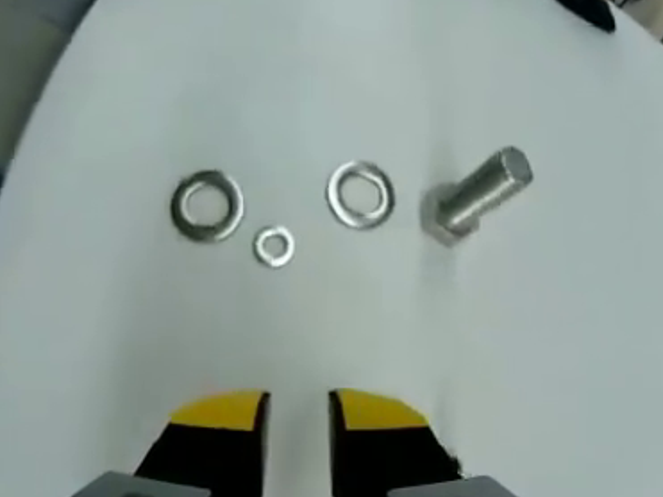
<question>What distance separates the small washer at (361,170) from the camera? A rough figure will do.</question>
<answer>19cm</answer>
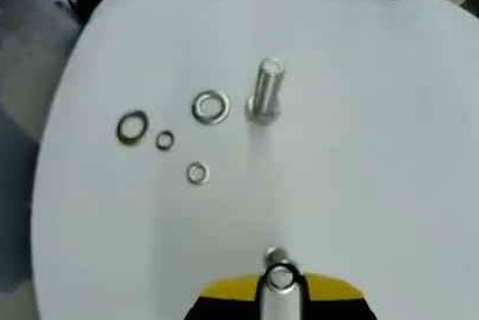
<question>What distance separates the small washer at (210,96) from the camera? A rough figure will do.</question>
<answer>22cm</answer>
